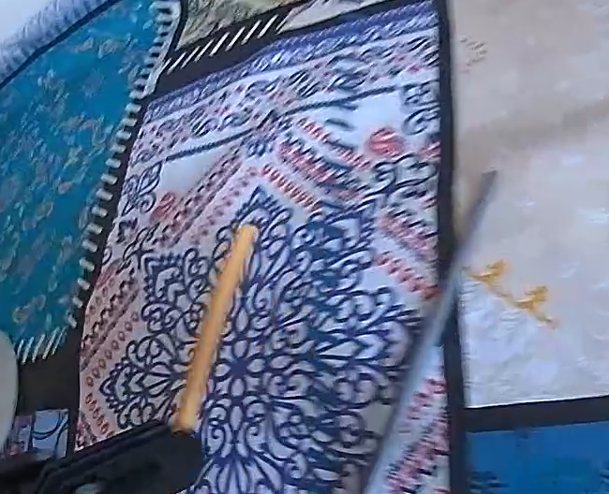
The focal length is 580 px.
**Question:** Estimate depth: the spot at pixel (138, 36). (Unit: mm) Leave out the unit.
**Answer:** 369

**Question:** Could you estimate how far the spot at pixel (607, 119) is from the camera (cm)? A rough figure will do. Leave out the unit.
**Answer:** 18

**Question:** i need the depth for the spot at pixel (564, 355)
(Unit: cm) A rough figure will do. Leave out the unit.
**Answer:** 15

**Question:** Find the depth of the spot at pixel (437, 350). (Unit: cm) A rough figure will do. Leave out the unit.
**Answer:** 17

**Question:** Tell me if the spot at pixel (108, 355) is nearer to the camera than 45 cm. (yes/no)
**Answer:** Yes.

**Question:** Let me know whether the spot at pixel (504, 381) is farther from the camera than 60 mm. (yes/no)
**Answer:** Yes.

